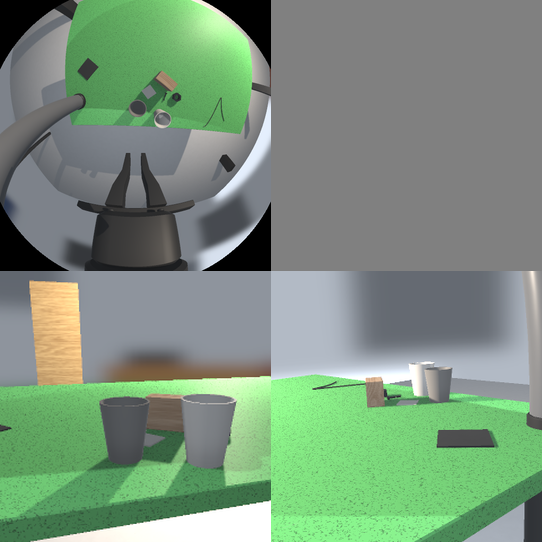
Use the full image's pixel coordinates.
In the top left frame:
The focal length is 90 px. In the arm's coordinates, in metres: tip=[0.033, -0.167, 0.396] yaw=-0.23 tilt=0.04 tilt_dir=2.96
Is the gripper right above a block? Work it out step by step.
Block: pixel (165, 81)
Where the gripper would land: (138, 103)
Offset right in the image ≈ 0.110 m
Offset up in the image ≈ 0.111 m
Image right, in the arm's axes = (cos(yaw), sin(yaw)) = (cos(-0.23), sin(-0.23)) = (0.974, -0.228)
Image up, in the arm's axes = (-sin(yaw), cos(yaw)) = (0.228, 0.974)
Move = offset right × image right + offset up × image up = 0.110 × (0.974, -0.228) + 0.111 × (0.228, 0.974) = (0.132, 0.083) m
Goal = tip + move = (0.033, -0.167) + (0.132, 0.083) = (0.165, -0.084) m
Length of the move = √(0.132² + 0.083²) = 0.156 m
Lined up (within 0.02 m)? 0.156 ≥ 0.02, so no
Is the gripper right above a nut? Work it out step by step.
Nut: pixel (178, 97)
Where the gripper would land: (138, 103)
Offset right in the image ≈ 0.197 m
Offset up in the image ≈ 0.048 m
Image right, in the arm's axes = (cos(yaw), sin(yaw)) = (cos(-0.23), sin(-0.23)) = (0.974, -0.228)
Image up, in the arm's axes = (-sin(yaw), cos(yaw)) = (0.228, 0.974)
Move = offset right × image right + offset up × image up = 0.197 × (0.974, -0.228) + 0.048 × (0.228, 0.974) = (0.203, 0.002) m
Goal = tip + move = (0.033, -0.167) + (0.203, 0.002) = (0.236, -0.165) m
Length of the move = √(0.203² + 0.002²) = 0.203 m
Lined up (within 0.02 m)? 0.203 ≥ 0.02, so no
